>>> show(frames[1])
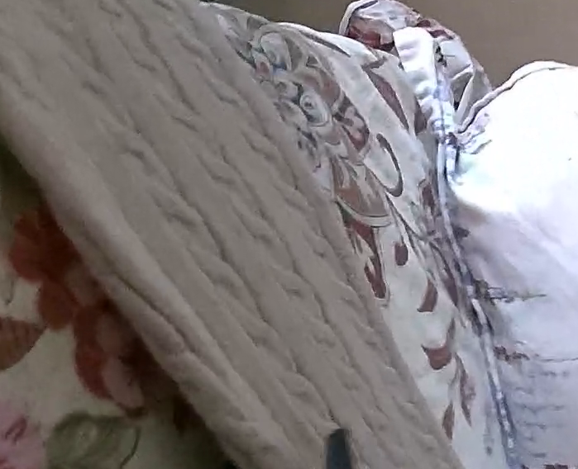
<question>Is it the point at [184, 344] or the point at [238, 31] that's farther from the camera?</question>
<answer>The point at [238, 31] is the farther one.</answer>
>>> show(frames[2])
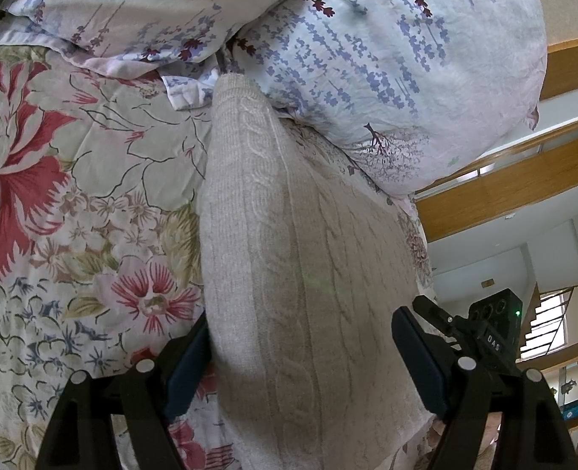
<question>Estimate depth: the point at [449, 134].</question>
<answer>It's about 26.5cm away.</answer>
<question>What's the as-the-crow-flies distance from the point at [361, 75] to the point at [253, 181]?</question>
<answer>Close to 16.4cm.</answer>
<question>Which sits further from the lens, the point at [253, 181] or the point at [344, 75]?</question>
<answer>The point at [344, 75] is the farther one.</answer>
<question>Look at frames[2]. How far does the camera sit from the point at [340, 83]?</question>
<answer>Approximately 19.7cm.</answer>
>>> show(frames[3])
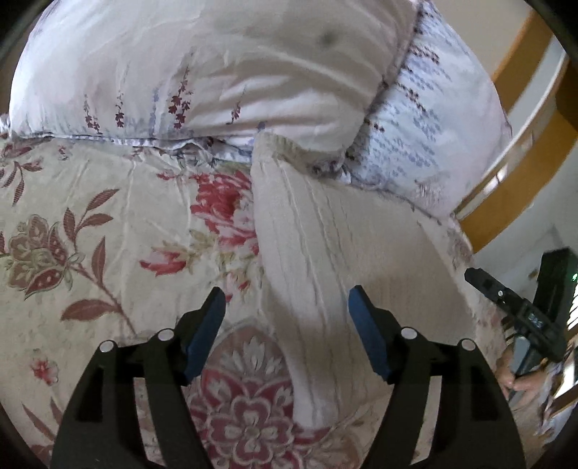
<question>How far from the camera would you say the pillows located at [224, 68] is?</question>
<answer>Somewhere near 15.0cm.</answer>
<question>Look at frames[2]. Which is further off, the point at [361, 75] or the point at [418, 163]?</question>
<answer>It's the point at [418, 163].</answer>
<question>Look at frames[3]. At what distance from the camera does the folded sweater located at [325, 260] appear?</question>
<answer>Maybe 13.9cm.</answer>
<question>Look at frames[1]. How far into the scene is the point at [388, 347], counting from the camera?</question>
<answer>The depth is 16.6cm.</answer>
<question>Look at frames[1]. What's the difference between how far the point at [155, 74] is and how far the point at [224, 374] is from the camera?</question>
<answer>About 2.2cm.</answer>
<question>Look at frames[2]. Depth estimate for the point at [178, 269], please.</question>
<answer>Roughly 11.7cm from the viewpoint.</answer>
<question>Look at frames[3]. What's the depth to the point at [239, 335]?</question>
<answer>I'd say 13.8cm.</answer>
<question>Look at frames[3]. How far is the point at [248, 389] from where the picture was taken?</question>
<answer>Looks like 11.6cm.</answer>
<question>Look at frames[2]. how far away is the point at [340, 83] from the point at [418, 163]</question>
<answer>Around 17.8cm, point to point.</answer>
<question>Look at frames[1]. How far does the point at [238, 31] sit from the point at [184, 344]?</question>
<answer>About 12.7cm.</answer>
